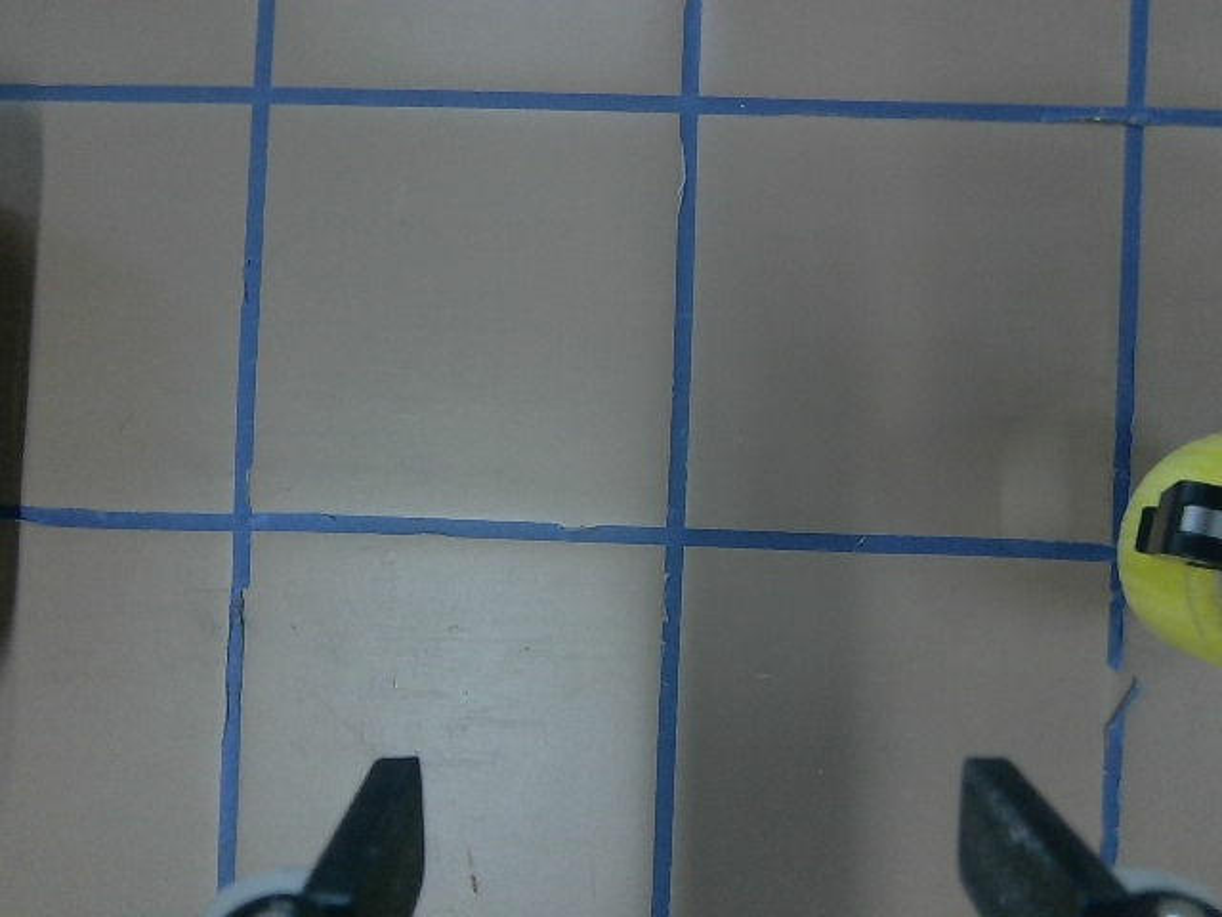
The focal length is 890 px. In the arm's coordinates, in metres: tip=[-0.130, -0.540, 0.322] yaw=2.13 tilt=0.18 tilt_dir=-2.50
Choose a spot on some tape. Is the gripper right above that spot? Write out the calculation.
Tape: at (1179, 554)
Where the gripper would land: (655, 604)
Gap right in the picture ≈ 0.195 m
Gap up in the picture ≈ 0.029 m
Picture right, in the arm's axes = (cos(yaw), sin(yaw)) = (cos(2.13), sin(2.13)) = (-0.531, 0.848)
Picture up, in the arm's axes = (-sin(yaw), cos(yaw)) = (-0.848, -0.531)
Move = gap right × picture right + gap up × picture up = 0.195 × (-0.531, 0.848) + 0.029 × (-0.848, -0.531) = (-0.128, 0.150) m
Goal = tip + move = (-0.130, -0.540) + (-0.128, 0.150) = (-0.258, -0.390) m
Distance to move = √((-0.128)² + 0.150²) = 0.197 m
Lined up (within 0.02 m)? 0.197 ≥ 0.02, so no
